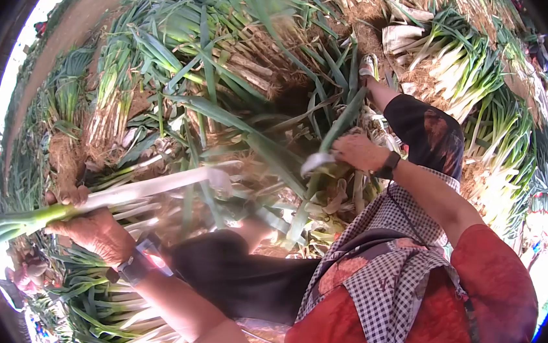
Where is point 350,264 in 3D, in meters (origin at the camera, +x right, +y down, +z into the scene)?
(0.140, 0.169, 0.319)

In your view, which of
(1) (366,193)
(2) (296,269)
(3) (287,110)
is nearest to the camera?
(2) (296,269)

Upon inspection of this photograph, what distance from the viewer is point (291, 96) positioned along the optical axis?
629mm

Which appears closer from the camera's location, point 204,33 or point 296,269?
point 296,269

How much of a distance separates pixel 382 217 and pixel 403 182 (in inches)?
3.82

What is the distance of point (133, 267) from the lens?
203mm

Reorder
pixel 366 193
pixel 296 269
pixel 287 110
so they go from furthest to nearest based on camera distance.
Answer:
1. pixel 287 110
2. pixel 366 193
3. pixel 296 269

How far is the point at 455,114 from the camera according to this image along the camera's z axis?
58.6 centimetres

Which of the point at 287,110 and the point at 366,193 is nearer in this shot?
the point at 366,193

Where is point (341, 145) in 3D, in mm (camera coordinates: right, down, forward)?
(161, -63, 454)

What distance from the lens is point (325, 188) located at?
0.555 meters

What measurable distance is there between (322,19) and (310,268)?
999 mm

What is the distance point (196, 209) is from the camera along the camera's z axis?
0.729 meters

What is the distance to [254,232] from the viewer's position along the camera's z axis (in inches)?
24.55

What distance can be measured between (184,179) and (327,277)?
0.308m

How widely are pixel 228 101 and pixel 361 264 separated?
617mm

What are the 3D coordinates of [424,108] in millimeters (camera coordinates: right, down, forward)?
(382, -164, 381)

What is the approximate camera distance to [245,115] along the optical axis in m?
0.633

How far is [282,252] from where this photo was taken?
72.0cm

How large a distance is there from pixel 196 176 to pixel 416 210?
455mm

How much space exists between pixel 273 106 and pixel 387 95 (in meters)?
0.387

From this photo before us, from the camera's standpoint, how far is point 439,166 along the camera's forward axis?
1.091 feet
